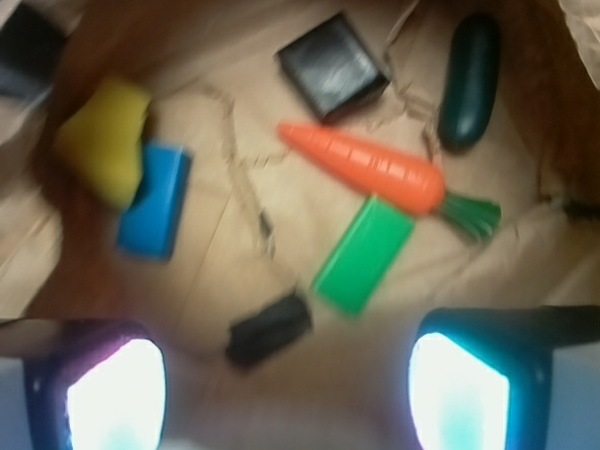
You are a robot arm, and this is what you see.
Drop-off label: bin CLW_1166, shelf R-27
Q1. camera to the spot at column 427, row 112 distance pls
Reply in plain English.
A1. Maybe 19.8 cm.

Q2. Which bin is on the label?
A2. The bin on the label is CLW_1166.

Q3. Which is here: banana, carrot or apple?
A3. Carrot

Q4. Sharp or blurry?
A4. Blurry

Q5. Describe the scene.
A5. A toy carrot, a dark green rounded object, a yellow piece and several blocks in green, blue and black lie on crumpled brown paper. Two gripper fingers with bright glowing areas show at the bottom edge.

Q6. how far away is the green flat block at column 364, row 256 from the camera in this shot
Reply in plain English.
A6. 19.1 cm from the camera.

Q7. Estimate how far from the lens the small black block at column 268, row 329 is. Reply in plain English.
A7. Close to 19.8 cm.

